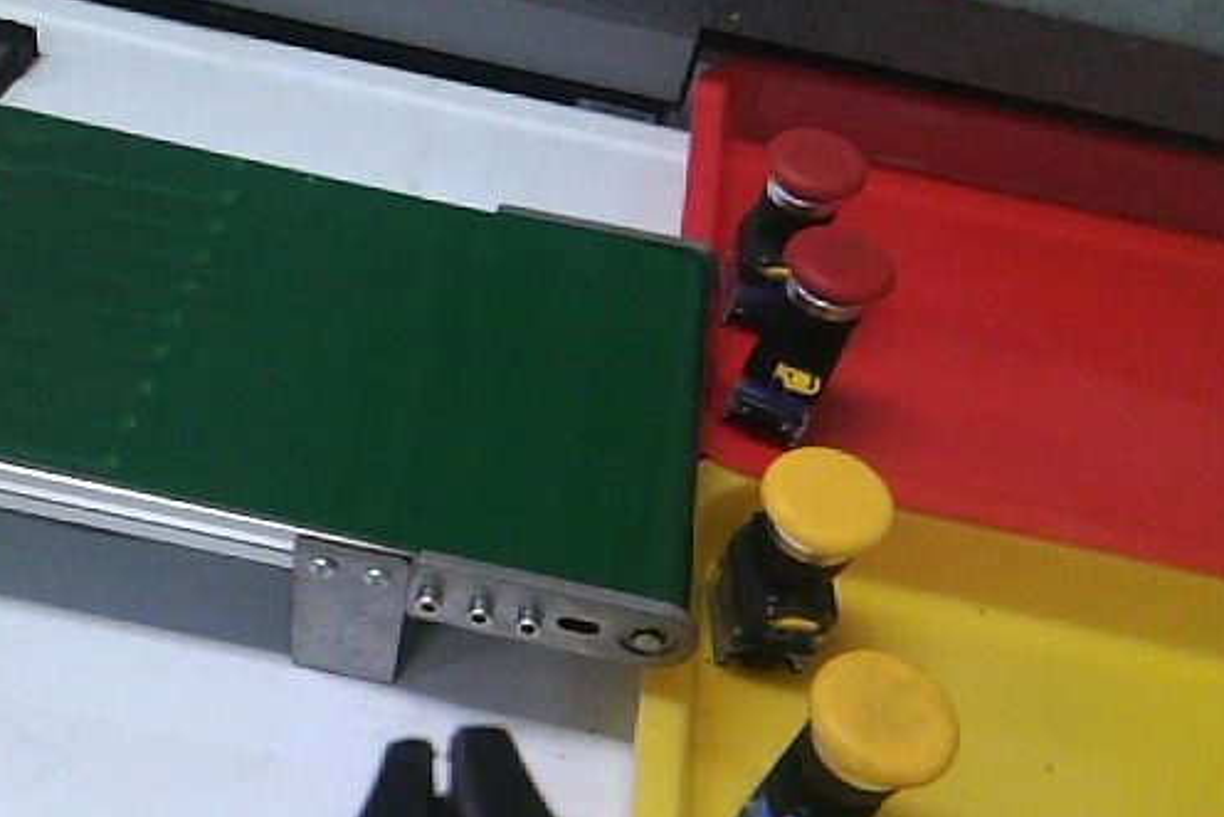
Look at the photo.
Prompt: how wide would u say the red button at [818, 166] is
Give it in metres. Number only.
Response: 0.034

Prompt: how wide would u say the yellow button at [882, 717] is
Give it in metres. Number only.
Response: 0.037

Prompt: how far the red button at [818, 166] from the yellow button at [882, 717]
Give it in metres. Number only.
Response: 0.224

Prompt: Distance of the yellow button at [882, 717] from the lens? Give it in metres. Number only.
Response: 0.305

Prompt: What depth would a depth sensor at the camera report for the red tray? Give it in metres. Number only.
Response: 0.496

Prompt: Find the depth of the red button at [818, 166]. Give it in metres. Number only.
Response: 0.442

